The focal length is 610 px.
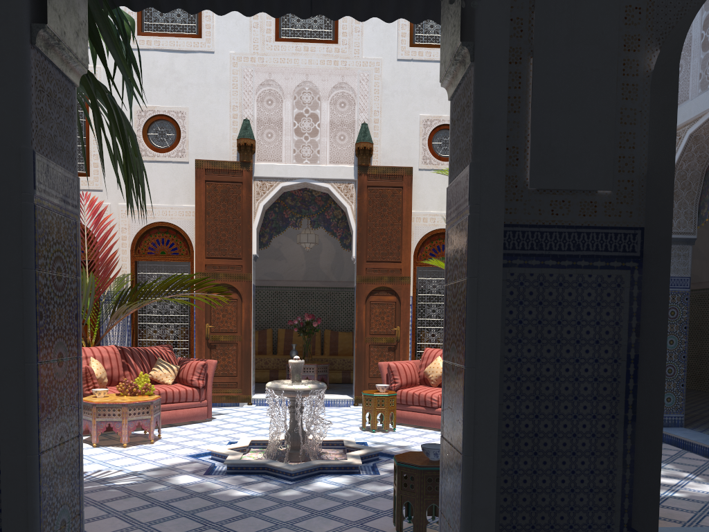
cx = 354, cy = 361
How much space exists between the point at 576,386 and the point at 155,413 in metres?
3.40

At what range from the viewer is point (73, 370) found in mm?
1727

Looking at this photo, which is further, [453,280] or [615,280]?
[615,280]

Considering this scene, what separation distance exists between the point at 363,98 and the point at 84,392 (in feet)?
13.2

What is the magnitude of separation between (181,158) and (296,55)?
1.59 meters

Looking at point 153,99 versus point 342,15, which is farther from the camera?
point 153,99

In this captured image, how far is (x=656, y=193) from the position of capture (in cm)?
179

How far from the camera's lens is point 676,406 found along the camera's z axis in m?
4.86

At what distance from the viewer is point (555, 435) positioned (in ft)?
6.15

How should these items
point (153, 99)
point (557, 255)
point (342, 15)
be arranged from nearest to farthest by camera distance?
point (557, 255) → point (342, 15) → point (153, 99)

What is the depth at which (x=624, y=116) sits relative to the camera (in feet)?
5.99

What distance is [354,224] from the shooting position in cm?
637

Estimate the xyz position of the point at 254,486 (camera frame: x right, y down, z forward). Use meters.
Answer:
(-0.54, 0.68, 3.29)

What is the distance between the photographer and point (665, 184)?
5.71 feet

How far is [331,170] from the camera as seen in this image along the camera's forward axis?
6.31m

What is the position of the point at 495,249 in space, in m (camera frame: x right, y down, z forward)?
(0.36, -0.29, 1.54)

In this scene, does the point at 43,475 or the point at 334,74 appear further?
the point at 334,74

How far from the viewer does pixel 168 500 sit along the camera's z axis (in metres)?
3.00

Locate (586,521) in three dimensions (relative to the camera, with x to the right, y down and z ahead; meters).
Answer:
(0.73, 0.50, 1.90)

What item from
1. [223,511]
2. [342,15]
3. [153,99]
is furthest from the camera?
[153,99]

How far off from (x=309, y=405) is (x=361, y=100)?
12.6 feet

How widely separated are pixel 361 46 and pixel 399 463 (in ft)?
17.2

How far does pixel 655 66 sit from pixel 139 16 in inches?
232
